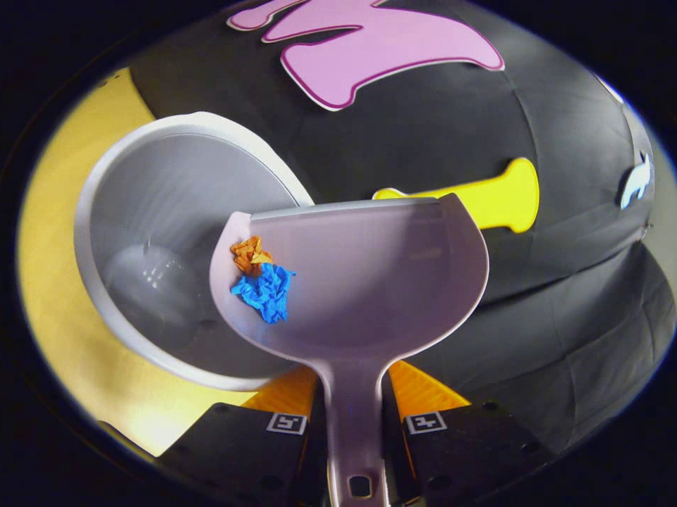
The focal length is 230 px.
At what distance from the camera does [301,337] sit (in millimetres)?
158

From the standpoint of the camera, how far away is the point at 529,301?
475 millimetres

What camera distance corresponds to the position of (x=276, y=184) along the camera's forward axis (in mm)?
230

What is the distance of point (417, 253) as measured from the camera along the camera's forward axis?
17.5cm

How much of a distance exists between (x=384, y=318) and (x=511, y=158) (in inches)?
14.49

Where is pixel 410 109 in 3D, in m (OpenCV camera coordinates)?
(0.099, -0.241, 0.256)

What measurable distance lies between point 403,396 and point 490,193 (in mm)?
386

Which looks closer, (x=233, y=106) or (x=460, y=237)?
(x=460, y=237)

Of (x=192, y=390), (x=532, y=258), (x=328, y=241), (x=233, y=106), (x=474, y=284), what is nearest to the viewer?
(x=474, y=284)

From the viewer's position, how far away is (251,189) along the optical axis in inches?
8.80

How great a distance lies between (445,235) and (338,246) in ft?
0.300

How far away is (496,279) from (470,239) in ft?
1.417

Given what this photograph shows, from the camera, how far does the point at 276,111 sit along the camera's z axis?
286 mm

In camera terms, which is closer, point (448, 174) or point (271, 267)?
point (271, 267)

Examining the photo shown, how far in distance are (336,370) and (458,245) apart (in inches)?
5.35

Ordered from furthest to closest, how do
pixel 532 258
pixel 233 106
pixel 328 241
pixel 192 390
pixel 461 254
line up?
1. pixel 532 258
2. pixel 233 106
3. pixel 192 390
4. pixel 328 241
5. pixel 461 254

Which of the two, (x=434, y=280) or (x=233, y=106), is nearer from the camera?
(x=434, y=280)

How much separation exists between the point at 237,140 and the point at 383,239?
7.10 inches

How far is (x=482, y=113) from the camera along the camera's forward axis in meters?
0.228

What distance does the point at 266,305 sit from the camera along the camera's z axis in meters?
0.168

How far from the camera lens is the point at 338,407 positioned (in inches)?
3.42

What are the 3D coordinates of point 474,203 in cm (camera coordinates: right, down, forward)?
(23.9, -10.2, 34.0)

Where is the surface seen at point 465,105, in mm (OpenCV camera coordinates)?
(182, -254, 228)
